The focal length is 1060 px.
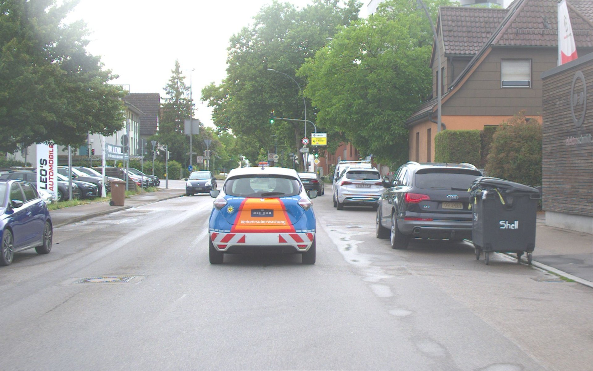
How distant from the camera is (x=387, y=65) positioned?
5093 centimetres

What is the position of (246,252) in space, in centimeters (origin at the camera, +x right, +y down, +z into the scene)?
(-72, 106, 1593)

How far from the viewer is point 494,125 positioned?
42.4 meters

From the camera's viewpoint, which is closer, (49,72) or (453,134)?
(49,72)

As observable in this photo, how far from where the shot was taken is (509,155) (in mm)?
35502

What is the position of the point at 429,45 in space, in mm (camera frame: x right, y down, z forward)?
(7105, -7095, 55632)

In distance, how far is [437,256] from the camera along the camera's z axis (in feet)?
65.3

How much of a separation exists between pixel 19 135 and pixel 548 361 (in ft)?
79.1

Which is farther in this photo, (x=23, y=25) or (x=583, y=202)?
(x=23, y=25)

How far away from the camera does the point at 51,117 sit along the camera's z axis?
30370 millimetres

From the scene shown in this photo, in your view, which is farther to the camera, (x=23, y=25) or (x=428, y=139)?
(x=428, y=139)

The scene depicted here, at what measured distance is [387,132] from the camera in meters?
51.3

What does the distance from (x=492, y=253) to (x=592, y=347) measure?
27.0ft

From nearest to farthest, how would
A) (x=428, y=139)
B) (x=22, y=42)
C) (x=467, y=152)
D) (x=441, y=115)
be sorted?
(x=22, y=42)
(x=467, y=152)
(x=441, y=115)
(x=428, y=139)

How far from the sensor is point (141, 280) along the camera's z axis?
49.4 feet

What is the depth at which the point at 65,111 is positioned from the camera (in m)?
31.1

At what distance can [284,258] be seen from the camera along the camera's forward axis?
16.4 metres

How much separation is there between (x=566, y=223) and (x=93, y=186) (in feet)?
106

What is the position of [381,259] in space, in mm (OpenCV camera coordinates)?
(1548, 1370, 18853)

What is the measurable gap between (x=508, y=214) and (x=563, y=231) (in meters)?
8.44

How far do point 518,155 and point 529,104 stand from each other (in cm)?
771

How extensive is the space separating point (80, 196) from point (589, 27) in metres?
22.5

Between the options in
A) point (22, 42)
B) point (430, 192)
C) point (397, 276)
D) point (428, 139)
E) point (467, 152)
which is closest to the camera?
point (397, 276)
